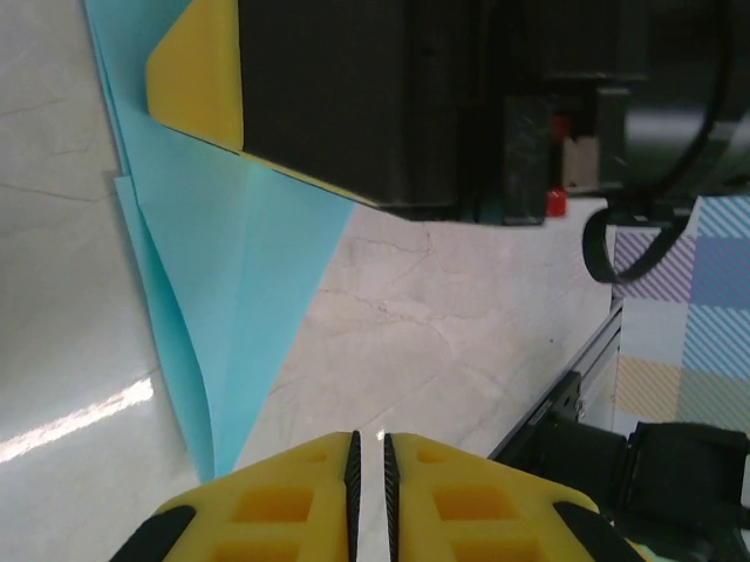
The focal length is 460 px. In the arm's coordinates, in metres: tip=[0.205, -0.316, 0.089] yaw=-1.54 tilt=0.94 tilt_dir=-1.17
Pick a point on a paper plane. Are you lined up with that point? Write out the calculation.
Paper plane: pixel (234, 293)
Going straight down, the gripper lands at: (179, 379)
Offset right in the image ≈ 0.021 m
Offset up in the image ≈ 0.023 m
Image right, in the arm's axes = (cos(yaw), sin(yaw)) = (cos(-1.54), sin(-1.54)) = (0.031, -1.000)
Image up, in the arm's axes = (-sin(yaw), cos(yaw)) = (1.000, 0.031)
Move = offset right · image right + offset up · image up = 0.021 · (0.031, -1.000) + 0.023 · (1.000, 0.031) = (0.024, -0.020) m
Target = tip + move = (0.205, -0.316) + (0.024, -0.020) = (0.229, -0.336) m
Distance to move = √(0.024² + (-0.020)²) = 0.031 m
Lined up (within 0.02 m)? 0.031 ≥ 0.02, so no
